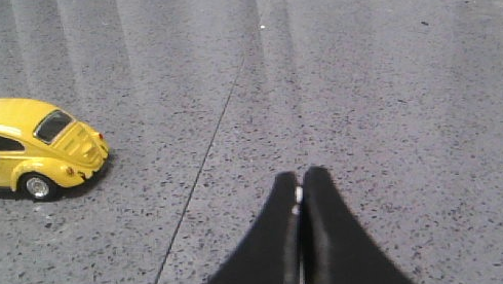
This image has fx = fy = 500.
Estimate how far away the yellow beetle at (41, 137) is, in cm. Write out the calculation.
Physical span ≈ 5.3 cm
Endpoints: (41, 101), (41, 200)
Span in pixels = 200 − 101 = 99 px
Distance from the camera = focal length × physical span / span in pixels = 500 × 5.3 / 99 = 26.8 cm
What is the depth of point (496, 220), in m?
0.24
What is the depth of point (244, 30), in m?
0.50
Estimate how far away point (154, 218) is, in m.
0.25
